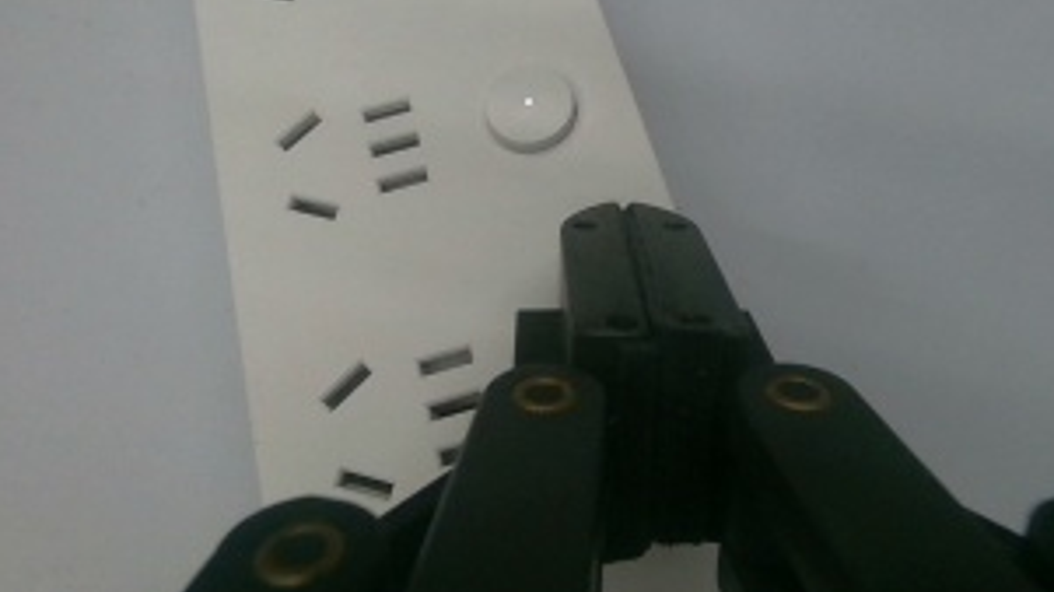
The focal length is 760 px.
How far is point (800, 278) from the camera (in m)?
0.143
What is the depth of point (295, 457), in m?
0.105
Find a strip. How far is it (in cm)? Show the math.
Pixel: (376, 134)
Edge pixels: (216, 168), (640, 114)
Size in pixels = sqrt((640 - 216)^2 + (168 - 114)^2) = 427 px
Physical size ≈ 6.8 cm
Depth = focal length * physical size / size in pixels = 760 * 6.8 / 427 = 12.1 cm
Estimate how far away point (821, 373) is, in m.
0.074
